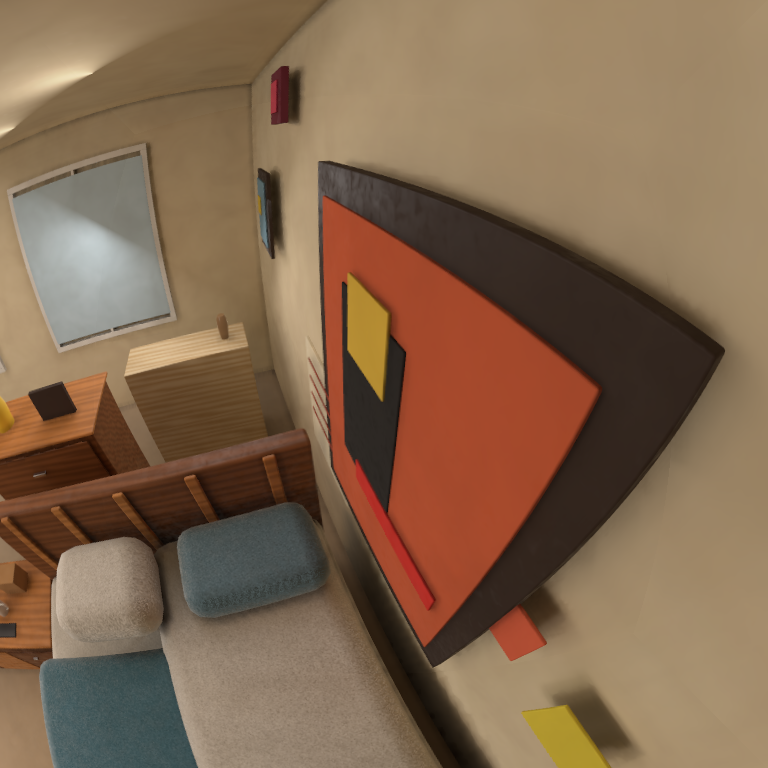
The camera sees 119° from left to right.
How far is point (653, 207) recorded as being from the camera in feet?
0.743

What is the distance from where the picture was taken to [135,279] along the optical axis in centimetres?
247.3

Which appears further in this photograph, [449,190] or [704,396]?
[449,190]

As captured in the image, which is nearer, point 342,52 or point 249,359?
point 342,52

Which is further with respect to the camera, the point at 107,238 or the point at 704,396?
the point at 107,238

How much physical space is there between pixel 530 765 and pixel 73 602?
158.1 cm

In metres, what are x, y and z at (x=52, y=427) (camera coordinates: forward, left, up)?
(1.277, 1.614, -0.212)

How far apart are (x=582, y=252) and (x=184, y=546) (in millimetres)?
1517

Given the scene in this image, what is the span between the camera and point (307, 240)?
1.286 metres

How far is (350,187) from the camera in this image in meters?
0.608

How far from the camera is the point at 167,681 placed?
0.885 meters

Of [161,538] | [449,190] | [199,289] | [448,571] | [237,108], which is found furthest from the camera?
[199,289]

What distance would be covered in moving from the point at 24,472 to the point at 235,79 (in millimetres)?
2665

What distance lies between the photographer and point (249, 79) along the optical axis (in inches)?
71.01

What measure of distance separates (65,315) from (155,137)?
165.3 centimetres

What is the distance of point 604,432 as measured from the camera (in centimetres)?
25.7

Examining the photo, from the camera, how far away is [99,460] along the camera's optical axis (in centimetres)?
140.1

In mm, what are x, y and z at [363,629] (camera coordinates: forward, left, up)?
(1235, 81, -969)

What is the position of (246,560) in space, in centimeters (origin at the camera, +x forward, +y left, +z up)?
(118.5, 50.5, -64.8)

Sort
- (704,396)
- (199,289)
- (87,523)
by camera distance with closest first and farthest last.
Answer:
(704,396) < (87,523) < (199,289)

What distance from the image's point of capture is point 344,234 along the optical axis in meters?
0.672

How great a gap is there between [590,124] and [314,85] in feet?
3.257

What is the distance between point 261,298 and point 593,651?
3.344m
